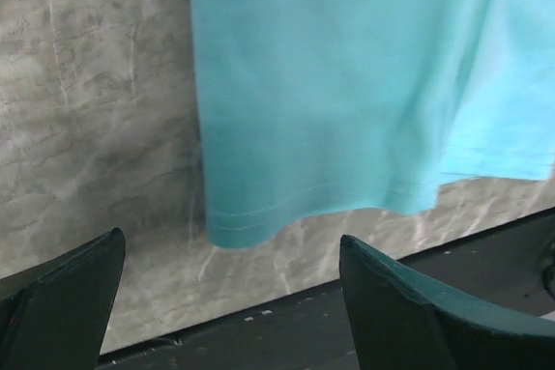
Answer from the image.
Along the camera's viewing axis, the cloth at (361, 83) is 6.4 inches out.
The cloth at (361, 83) is positioned to the gripper's right.
